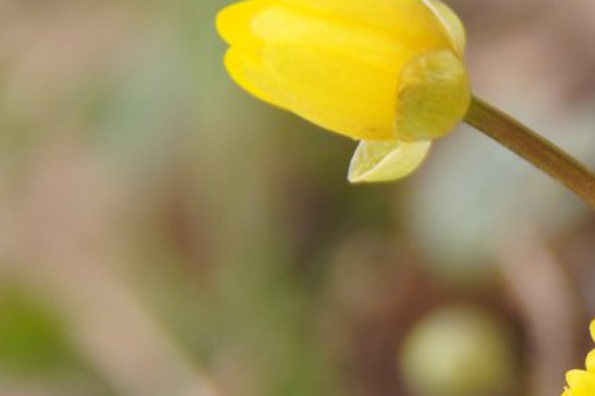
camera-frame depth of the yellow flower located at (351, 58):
141 millimetres.
